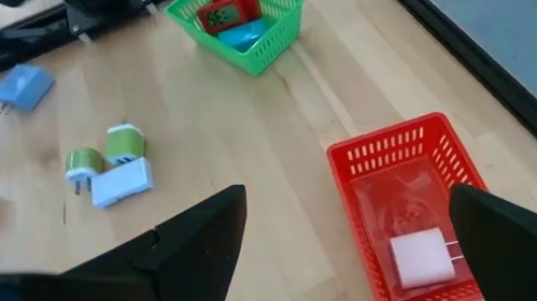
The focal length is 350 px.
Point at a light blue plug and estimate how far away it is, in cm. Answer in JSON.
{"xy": [20, 91], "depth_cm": 45.3}
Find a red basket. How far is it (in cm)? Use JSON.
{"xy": [398, 167], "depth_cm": 35.7}
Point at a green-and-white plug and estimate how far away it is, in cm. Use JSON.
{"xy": [85, 158], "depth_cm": 38.6}
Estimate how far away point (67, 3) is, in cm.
53.1
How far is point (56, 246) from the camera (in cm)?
36.9
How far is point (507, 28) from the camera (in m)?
1.491
